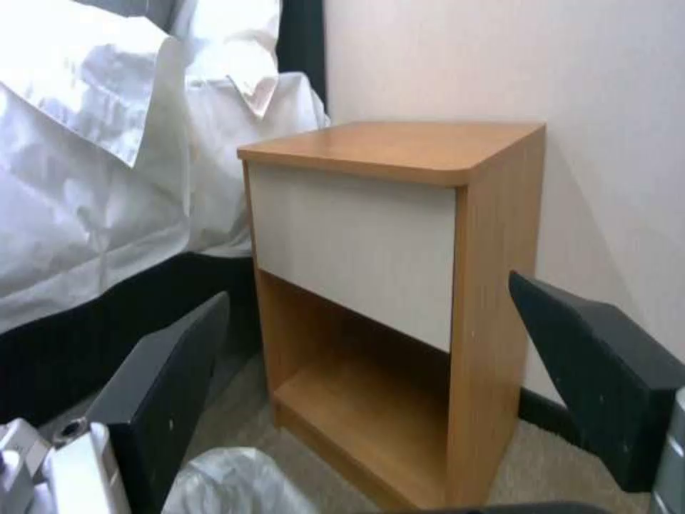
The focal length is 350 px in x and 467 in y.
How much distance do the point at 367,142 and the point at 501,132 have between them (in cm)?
20.0

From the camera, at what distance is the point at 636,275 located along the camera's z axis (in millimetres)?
534

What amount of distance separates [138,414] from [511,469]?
70.8 centimetres

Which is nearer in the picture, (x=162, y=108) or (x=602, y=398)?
(x=602, y=398)

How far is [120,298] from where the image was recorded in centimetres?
54.6

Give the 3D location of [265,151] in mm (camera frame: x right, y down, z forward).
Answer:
(-114, -121, 517)

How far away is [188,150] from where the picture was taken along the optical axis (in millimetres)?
447

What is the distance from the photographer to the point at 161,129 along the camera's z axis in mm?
393

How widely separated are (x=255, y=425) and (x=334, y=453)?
204mm

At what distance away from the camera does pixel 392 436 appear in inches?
24.03

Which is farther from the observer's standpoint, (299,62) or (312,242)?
(299,62)

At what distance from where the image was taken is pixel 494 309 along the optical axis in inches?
18.66

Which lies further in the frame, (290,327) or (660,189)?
(290,327)

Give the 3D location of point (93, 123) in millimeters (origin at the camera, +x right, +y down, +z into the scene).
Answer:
(-271, -111, 374)

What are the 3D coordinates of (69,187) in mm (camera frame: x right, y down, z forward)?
(-342, -68, 432)

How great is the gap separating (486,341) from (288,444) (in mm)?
428

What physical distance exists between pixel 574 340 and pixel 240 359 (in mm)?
868

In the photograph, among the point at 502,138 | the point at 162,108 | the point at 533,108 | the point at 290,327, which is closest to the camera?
the point at 162,108

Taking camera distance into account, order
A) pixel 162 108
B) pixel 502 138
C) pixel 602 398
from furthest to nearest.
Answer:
1. pixel 502 138
2. pixel 162 108
3. pixel 602 398

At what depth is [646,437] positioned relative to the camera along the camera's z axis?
0.234 feet

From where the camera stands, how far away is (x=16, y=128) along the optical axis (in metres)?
0.40

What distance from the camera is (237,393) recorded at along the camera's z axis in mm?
822

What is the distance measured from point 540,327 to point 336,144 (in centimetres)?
45.3
